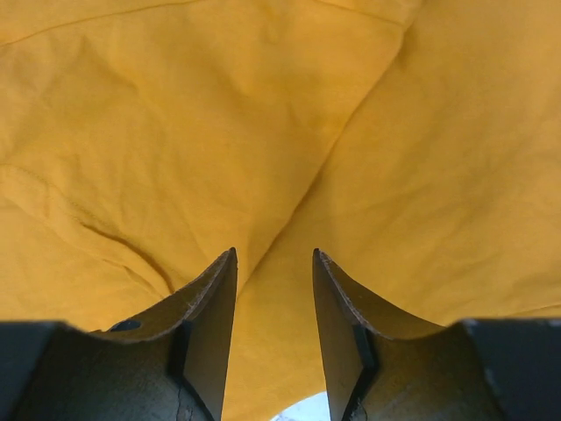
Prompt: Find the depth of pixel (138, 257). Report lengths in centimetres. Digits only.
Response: 18.4

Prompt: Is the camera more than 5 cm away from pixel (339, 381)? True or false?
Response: True.

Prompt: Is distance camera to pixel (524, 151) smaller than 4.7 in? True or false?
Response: False.

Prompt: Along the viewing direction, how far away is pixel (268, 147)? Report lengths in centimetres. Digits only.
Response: 17.5

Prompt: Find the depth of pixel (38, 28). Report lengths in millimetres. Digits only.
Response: 167

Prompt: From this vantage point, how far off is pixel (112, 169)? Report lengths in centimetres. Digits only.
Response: 18.4

